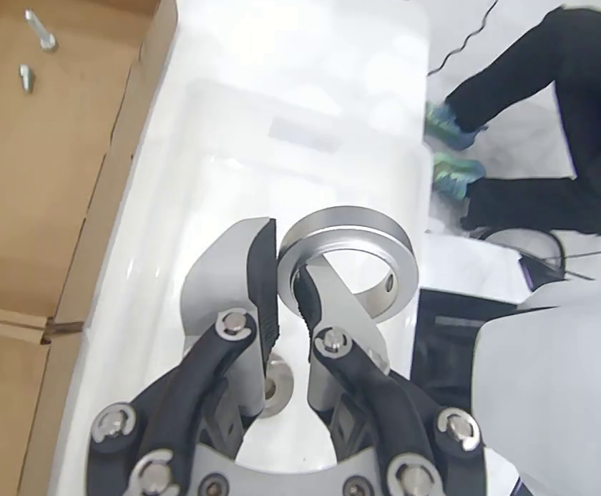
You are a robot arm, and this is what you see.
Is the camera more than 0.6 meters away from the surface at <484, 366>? no
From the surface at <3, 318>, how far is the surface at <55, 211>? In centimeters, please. roughly 11.5 centimeters
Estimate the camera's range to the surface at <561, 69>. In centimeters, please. roughly 86.8 centimeters
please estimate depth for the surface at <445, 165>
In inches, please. roughly 44.0 inches
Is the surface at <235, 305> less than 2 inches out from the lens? no
